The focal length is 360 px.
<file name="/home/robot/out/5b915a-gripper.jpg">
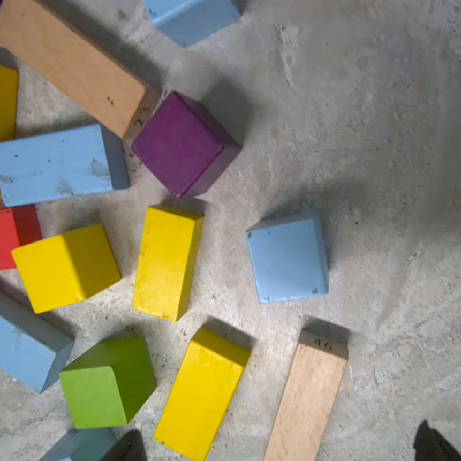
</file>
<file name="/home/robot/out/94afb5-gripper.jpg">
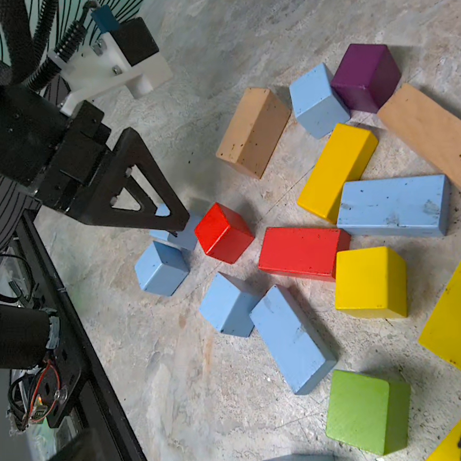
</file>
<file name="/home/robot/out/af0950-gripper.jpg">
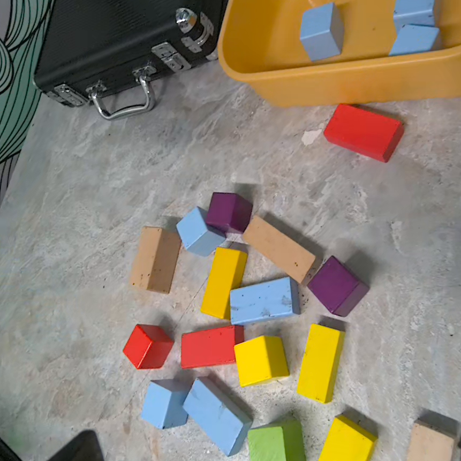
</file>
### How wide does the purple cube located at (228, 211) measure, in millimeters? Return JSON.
{"estimate_mm": 39}

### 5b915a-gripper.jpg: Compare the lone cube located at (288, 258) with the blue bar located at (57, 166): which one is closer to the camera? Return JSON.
{"estimate": "lone cube"}

